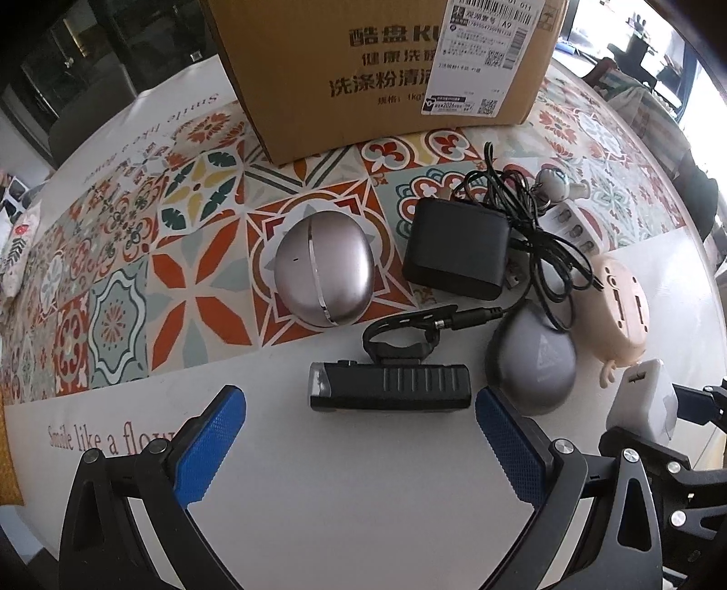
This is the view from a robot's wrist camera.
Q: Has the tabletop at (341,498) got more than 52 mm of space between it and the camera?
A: yes
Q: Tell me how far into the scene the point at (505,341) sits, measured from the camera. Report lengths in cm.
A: 11.6 cm
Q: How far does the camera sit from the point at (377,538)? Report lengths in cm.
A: 11.2 cm
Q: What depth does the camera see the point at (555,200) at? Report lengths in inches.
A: 5.9 in
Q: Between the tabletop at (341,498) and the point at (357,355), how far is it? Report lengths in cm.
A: 7.8 cm
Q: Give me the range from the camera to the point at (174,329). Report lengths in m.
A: 0.153 m
